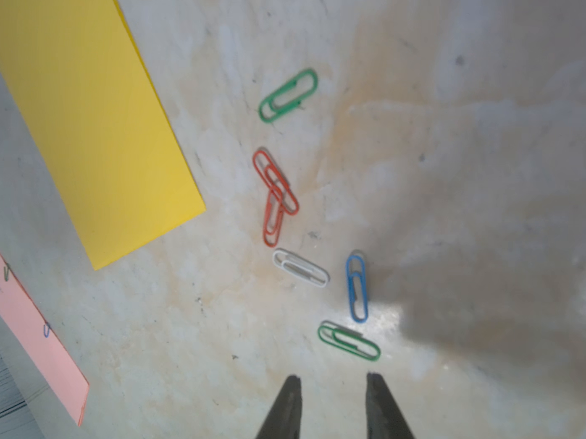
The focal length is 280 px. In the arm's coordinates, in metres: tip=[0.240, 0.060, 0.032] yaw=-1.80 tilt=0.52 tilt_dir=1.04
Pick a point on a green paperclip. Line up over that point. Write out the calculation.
Green paperclip: pixel (348, 341)
Where the gripper would land: (366, 335)
Error right in the picture ≈ -0.008 m
Error up in the picture ≈ -0.005 m
Picture right, in the arm's axes = (cos(yaw), sin(yaw)) = (cos(-1.80), sin(-1.80)) = (-0.227, -0.974)
Picture up, in the arm's axes = (-sin(yaw), cos(yaw)) = (0.974, -0.227)
Move = error right × picture right + error up × picture up = -0.008 × (-0.227, -0.974) + (-0.005) × (0.974, -0.227) = (-0.003, 0.009) m
New position = tip + move = (0.240, 0.060) + (-0.003, 0.009) = (0.237, 0.069) m
Distance to move = √((-0.003)² + 0.009²) = 0.009 m
Lined up before moving (within 0.02 m)? 0.009 < 0.02, so yes
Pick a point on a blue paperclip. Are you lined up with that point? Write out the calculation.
Blue paperclip: pixel (357, 288)
Where the gripper would land: (366, 335)
Error right in the picture ≈ -0.005 m
Error up in the picture ≈ 0.019 m
Picture right, in the arm's axes = (cos(yaw), sin(yaw)) = (cos(-1.80), sin(-1.80)) = (-0.227, -0.974)
Picture up, in the arm's axes = (-sin(yaw), cos(yaw)) = (0.974, -0.227)
Move = error right × picture right + error up × picture up = -0.005 × (-0.227, -0.974) + 0.019 × (0.974, -0.227) = (0.020, 0.001) m
New position = tip + move = (0.240, 0.060) + (0.020, 0.001) = (0.260, 0.061) m
Distance to move = √(0.020² + 0.001²) = 0.02002 m
Lined up (within 0.02 m)? 0.02002 ≥ 0.02, so no
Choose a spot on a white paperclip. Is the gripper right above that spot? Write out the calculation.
White paperclip: pixel (300, 267)
Where the gripper would land: (366, 335)
Error right in the picture ≈ -0.029 m
Error up in the picture ≈ 0.023 m
Picture right, in the arm's axes = (cos(yaw), sin(yaw)) = (cos(-1.80), sin(-1.80)) = (-0.227, -0.974)
Picture up, in the arm's axes = (-sin(yaw), cos(yaw)) = (0.974, -0.227)
Move = error right × picture right + error up × picture up = -0.029 × (-0.227, -0.974) + 0.023 × (0.974, -0.227) = (0.029, 0.023) m
New position = tip + move = (0.240, 0.060) + (0.029, 0.023) = (0.269, 0.083) m
Distance to move = √(0.029² + 0.023²) = 0.037 m
Lined up (within 0.02 m)? 0.037 ≥ 0.02, so no
